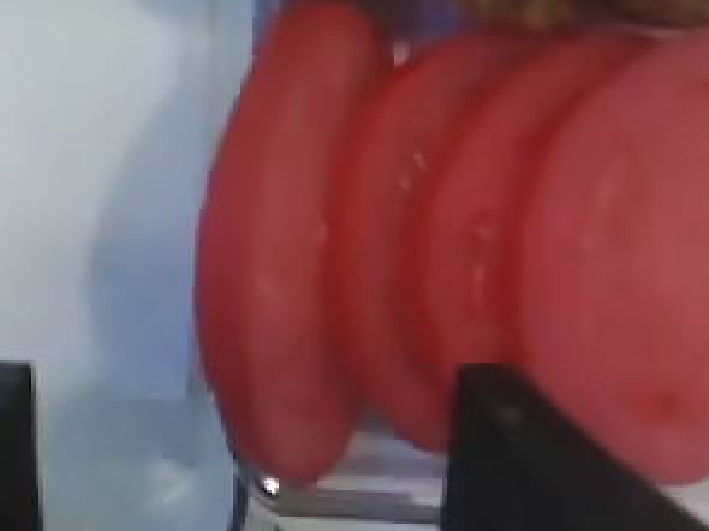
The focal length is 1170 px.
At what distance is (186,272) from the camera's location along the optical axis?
9.56 inches

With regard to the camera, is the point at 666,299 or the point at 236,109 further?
the point at 666,299

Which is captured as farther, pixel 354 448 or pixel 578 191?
pixel 354 448

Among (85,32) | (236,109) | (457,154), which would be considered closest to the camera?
(236,109)

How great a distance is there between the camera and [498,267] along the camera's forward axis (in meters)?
0.205

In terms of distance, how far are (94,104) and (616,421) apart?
0.117m

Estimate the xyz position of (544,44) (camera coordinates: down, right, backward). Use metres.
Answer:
(-0.039, 0.033, -0.210)

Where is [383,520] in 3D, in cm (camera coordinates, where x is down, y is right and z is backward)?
(5.6, 0.6, -26.1)

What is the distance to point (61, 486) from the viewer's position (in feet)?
0.819

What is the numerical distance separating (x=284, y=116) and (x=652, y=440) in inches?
3.76

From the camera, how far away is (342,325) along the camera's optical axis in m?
0.200

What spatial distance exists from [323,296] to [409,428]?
3.1 cm

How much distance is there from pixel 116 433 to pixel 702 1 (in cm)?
14.3

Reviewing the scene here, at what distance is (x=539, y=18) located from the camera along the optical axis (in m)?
0.197

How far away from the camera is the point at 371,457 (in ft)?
0.845

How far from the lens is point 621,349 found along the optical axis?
0.704 ft

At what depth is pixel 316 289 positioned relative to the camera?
0.194 meters

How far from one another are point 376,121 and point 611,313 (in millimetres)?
55

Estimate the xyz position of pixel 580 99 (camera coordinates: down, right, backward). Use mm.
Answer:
(-29, 39, -206)

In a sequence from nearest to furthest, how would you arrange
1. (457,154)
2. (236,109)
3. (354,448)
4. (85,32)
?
(236,109)
(457,154)
(85,32)
(354,448)

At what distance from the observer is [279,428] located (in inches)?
7.34

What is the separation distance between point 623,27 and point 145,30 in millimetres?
92
